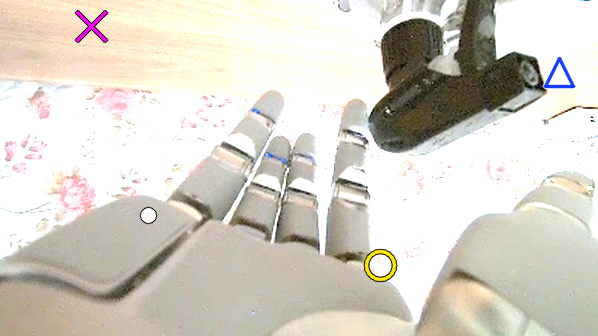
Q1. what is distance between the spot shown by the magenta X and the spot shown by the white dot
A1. 18.0 inches.

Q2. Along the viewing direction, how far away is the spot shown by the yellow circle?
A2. 24.0 inches.

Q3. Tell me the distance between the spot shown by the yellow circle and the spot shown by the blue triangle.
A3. 17.5 inches.

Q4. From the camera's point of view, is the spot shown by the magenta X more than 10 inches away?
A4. Yep.

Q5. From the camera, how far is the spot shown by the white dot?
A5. 2.9 inches.

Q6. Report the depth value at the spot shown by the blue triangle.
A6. 20.9 inches.

